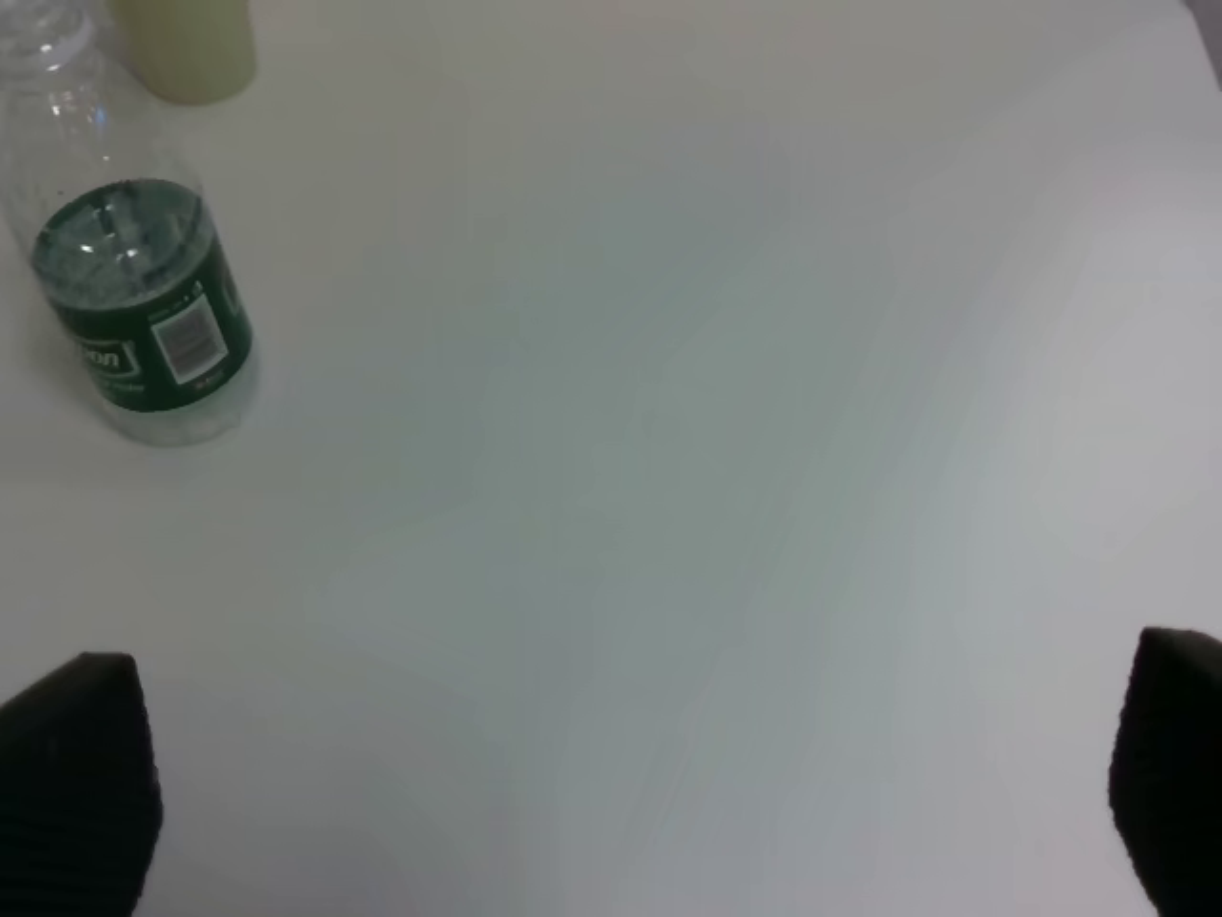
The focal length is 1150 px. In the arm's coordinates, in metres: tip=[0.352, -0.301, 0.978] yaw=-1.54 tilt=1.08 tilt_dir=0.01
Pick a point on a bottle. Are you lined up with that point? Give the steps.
Bottle: pixel (140, 287)
Going straight down, the gripper lands: below the picture
Error right in the picture ≈ -0.147 m
Error up in the picture ≈ 0.227 m
Picture right, in the arm's axes = (cos(yaw), sin(yaw)) = (cos(-1.54), sin(-1.54)) = (0.031, -1.000)
Picture up, in the arm's axes = (-sin(yaw), cos(yaw)) = (1.000, 0.031)
Move = error right · picture right + error up · picture up = -0.147 · (0.031, -1.000) + 0.227 · (1.000, 0.031) = (0.222, 0.154) m
Goal = tip + move = (0.352, -0.301) + (0.222, 0.154) = (0.574, -0.147) m
Length of the move = √(0.222² + 0.154²) = 0.270 m
Lined up (within 0.02 m)? 0.270 ≥ 0.02, so no
